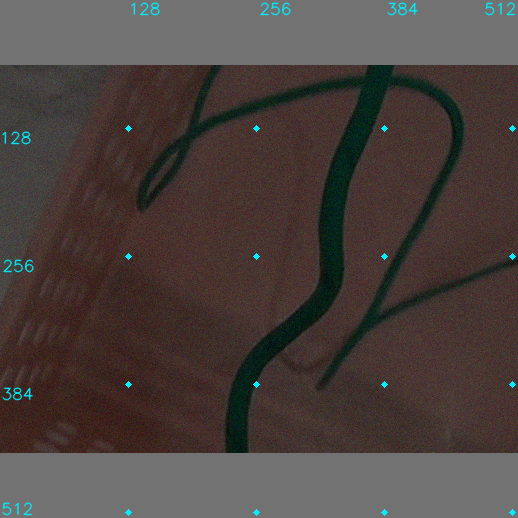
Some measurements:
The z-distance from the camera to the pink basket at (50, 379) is 24.9cm.
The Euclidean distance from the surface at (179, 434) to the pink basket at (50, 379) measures 5.4cm.
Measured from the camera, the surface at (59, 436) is 22.7cm away.
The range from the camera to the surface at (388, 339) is 27.3cm.
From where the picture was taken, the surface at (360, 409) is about 27.0cm away.
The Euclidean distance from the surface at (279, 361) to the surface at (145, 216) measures 7.6cm.
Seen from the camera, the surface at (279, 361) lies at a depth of 26.9cm.
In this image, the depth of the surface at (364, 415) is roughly 27.0cm.
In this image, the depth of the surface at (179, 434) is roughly 26.4cm.
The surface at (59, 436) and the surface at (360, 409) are 11.6cm apart.
